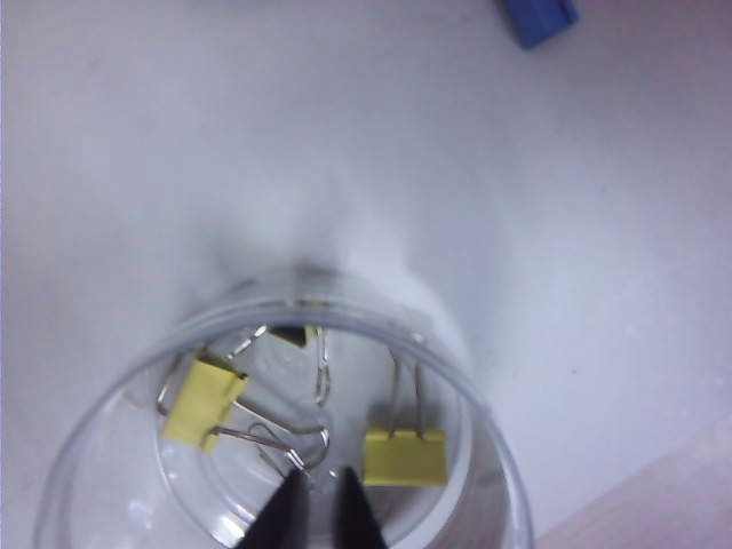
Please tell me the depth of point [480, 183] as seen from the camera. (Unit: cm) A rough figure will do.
16 cm
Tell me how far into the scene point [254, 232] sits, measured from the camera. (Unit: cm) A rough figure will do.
16 cm
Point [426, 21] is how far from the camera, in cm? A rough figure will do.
15 cm
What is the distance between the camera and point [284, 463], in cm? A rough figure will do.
17 cm
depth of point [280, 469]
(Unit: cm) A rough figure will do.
17 cm
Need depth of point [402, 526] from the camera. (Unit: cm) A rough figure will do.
17 cm
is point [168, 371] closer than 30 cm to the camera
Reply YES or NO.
YES
